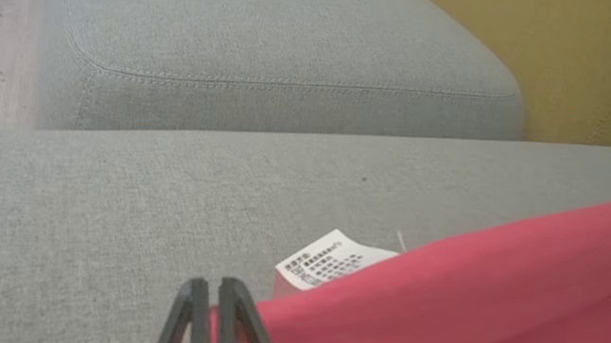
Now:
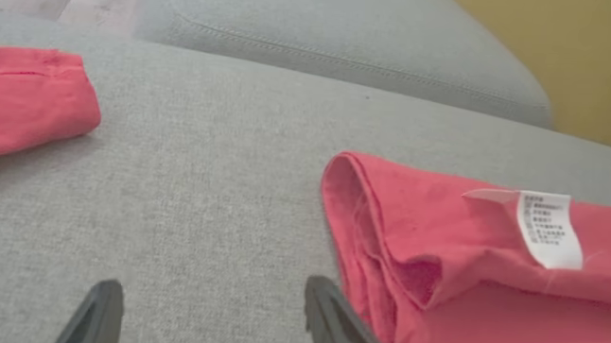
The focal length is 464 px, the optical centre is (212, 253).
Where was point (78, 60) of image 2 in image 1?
out of view
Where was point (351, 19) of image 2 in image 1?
[297, 29]
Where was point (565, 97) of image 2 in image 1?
[531, 76]
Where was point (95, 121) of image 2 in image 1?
out of view
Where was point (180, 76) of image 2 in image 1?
[122, 224]
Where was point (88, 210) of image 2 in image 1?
out of view
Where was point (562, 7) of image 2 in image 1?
out of view
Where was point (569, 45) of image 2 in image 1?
[528, 16]
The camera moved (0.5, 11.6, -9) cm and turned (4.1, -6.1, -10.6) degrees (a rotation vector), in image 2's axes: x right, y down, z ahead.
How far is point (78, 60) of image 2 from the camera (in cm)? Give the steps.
In image 1: out of view, so can't triangulate
Estimated depth ≈ 22.4 cm
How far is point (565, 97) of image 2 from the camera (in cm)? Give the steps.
In image 1: (531, 76)
Lens distortion: too large to triangulate
Estimated depth ≈ 63.6 cm
